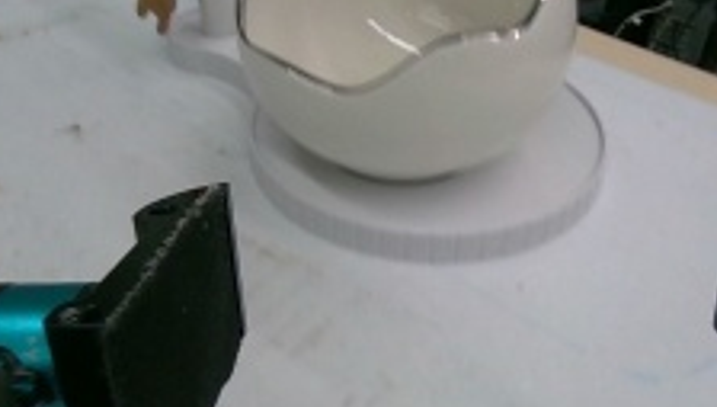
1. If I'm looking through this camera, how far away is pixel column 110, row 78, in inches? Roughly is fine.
15in
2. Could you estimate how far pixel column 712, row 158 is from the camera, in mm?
334mm
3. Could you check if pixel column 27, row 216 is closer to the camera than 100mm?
nope
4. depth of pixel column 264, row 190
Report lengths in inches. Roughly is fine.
12in
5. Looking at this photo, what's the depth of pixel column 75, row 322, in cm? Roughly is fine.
7cm
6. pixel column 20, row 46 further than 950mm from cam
nope
